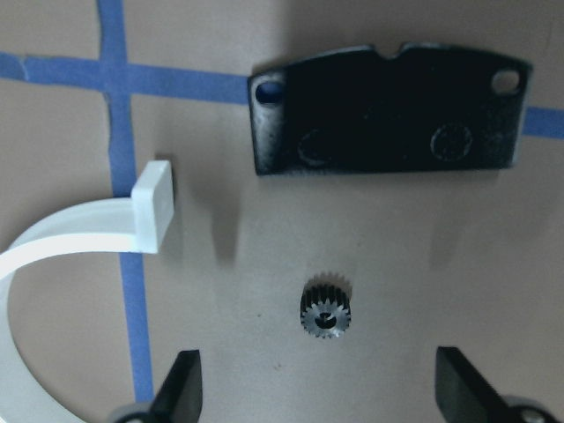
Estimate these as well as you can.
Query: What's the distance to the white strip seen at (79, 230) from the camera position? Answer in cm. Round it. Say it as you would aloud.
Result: fifteen centimetres
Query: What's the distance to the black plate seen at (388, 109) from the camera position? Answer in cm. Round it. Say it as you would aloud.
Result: thirteen centimetres
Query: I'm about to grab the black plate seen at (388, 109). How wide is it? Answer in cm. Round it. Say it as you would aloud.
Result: four centimetres
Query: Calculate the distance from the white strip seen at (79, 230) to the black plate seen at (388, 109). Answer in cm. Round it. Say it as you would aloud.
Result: eleven centimetres
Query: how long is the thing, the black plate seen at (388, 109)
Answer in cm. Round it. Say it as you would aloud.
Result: nine centimetres
